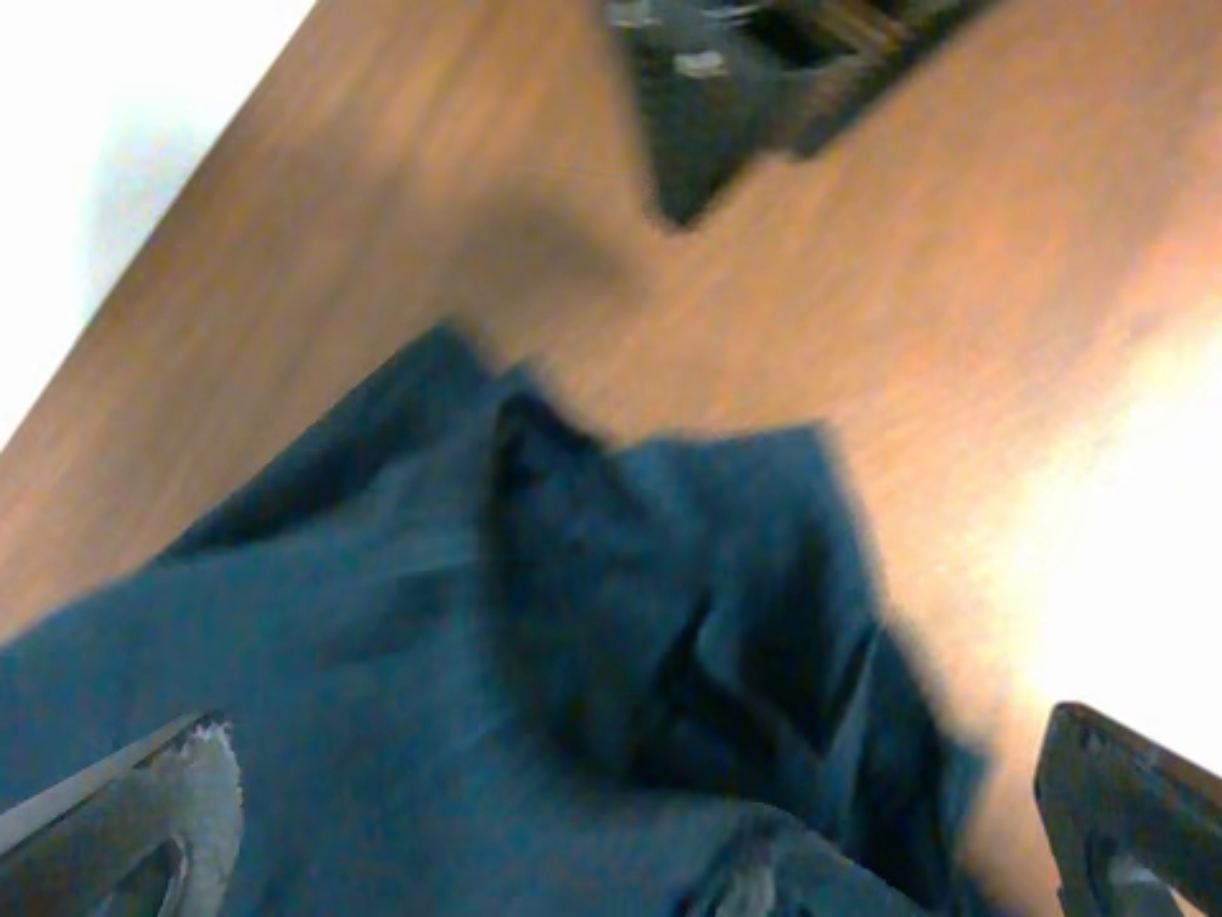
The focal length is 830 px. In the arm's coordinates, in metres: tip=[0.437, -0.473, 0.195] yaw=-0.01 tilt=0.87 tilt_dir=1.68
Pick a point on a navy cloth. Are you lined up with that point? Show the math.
Navy cloth: pixel (530, 640)
Going straight down, the gripper lands at: (719, 792)
Gap right in the picture ≈ -0.067 m
Gap up in the picture ≈ 0.051 m
Picture right, in the arm's axes = (cos(yaw), sin(yaw)) = (cos(-0.01), sin(-0.01)) = (1.000, -0.010)
Picture up, in the arm's axes = (-sin(yaw), cos(yaw)) = (0.010, 1.000)
Move = gap right * picture right + gap up * picture up = -0.067 * (1.000, -0.010) + 0.051 * (0.010, 1.000) = (-0.066, 0.052) m
New position = tip + move = (0.437, -0.473) + (-0.066, 0.052) = (0.371, -0.421) m
Distance to move = sqrt((-0.066)^2 + 0.052^2) = 0.084 m
Lined up (within 0.02 m)? 0.084 >= 0.02, so no
